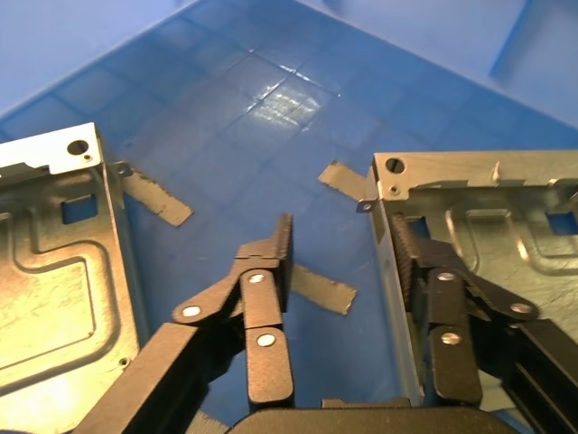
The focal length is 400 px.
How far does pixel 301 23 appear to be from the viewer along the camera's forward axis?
1.105 ft

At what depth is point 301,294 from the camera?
0.21m

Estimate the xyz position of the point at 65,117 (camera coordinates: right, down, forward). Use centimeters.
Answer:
(-15.2, -6.7, 28.1)

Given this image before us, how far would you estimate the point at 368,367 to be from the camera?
0.642 ft

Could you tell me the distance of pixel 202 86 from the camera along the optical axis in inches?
11.69

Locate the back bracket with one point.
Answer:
(515,235)

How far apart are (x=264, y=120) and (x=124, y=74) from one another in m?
0.11

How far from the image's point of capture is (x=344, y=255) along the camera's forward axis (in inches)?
8.95

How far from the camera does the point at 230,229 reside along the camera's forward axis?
235mm

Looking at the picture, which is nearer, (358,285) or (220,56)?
(358,285)

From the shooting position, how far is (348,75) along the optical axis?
30.5 centimetres

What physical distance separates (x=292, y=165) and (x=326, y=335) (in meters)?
0.11

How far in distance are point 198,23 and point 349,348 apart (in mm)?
283

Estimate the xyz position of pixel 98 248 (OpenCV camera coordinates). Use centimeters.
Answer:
(-9.9, 1.6, 21.4)

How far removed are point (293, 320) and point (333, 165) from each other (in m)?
0.11

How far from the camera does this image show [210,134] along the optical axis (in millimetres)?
272

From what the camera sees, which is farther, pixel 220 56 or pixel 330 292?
pixel 220 56
